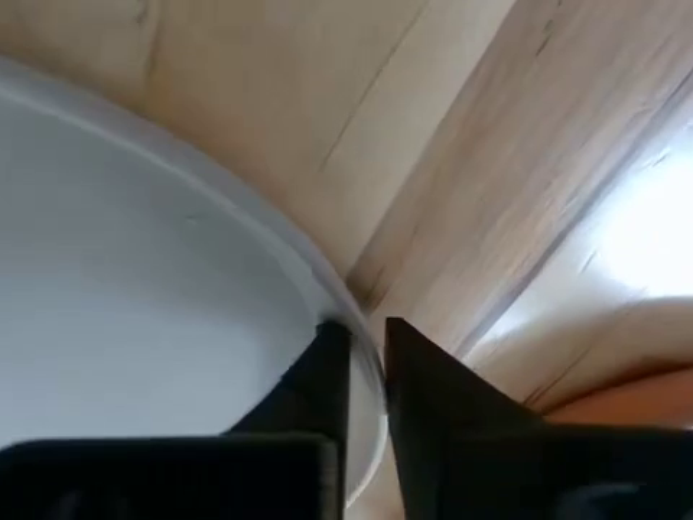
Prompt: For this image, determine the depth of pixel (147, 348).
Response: 11.3 cm

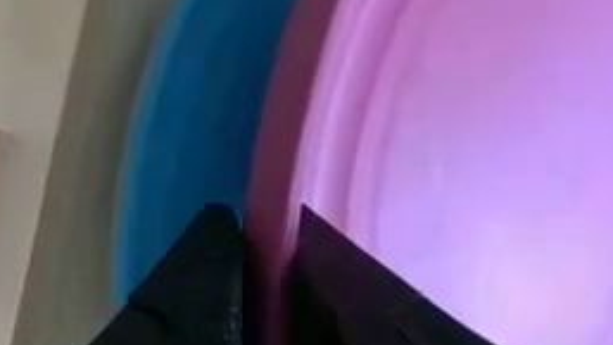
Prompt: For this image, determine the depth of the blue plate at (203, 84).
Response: 13.5 cm

